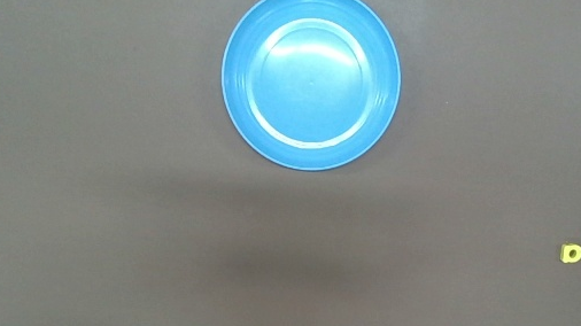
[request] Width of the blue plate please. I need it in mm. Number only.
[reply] 196
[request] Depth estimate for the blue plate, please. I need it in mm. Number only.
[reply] 505
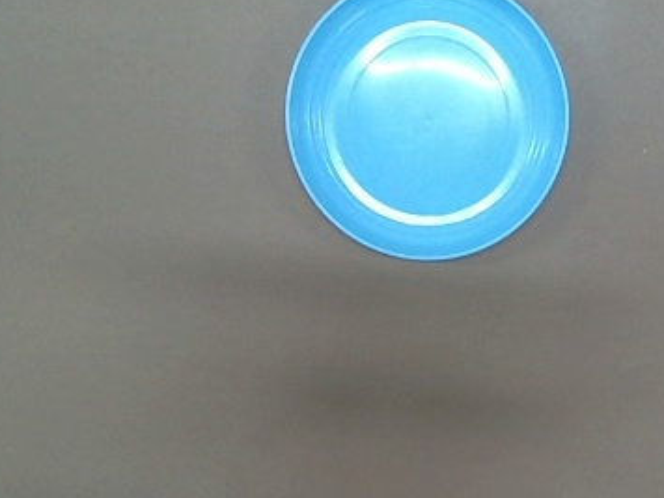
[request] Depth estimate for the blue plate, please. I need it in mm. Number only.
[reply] 517
